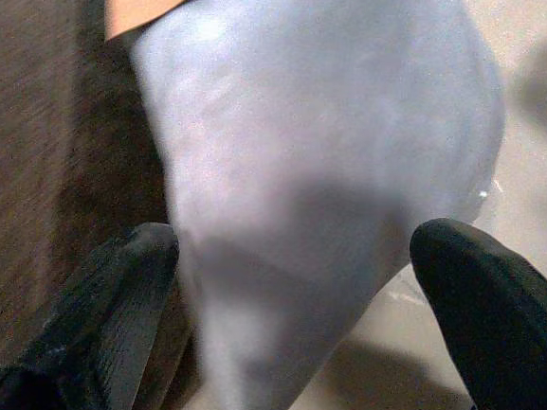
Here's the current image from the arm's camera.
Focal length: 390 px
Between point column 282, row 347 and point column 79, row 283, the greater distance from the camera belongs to point column 282, row 347.
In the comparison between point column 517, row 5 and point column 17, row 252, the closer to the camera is point column 17, row 252.
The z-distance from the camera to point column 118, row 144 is 15.1 centimetres.
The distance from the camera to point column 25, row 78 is 13.5 centimetres.
